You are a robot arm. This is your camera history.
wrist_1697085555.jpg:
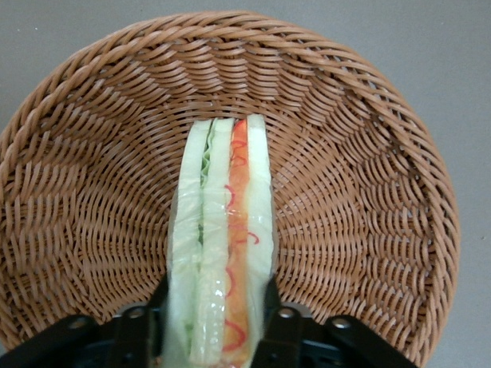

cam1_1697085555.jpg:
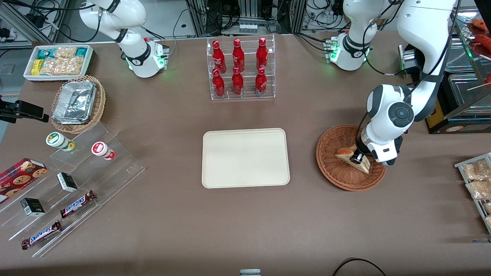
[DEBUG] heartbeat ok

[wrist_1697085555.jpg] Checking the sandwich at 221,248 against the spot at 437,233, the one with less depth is the sandwich at 221,248.
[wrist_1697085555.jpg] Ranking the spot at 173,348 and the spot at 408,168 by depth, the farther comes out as the spot at 408,168.
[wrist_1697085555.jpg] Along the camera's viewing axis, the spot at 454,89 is 9.0in out.
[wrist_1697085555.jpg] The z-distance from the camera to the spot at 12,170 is 7.2in.
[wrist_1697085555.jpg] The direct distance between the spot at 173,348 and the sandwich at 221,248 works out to 1.7in.
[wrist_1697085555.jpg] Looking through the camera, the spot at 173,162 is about 8.7in away.
